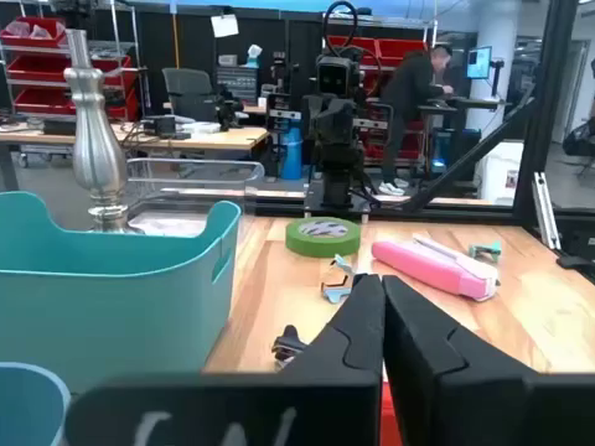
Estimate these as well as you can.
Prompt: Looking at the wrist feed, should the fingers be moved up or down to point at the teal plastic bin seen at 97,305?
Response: down

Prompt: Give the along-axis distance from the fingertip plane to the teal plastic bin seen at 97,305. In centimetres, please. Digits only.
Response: 13.3

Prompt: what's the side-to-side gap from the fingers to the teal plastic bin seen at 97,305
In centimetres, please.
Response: 17.6 left

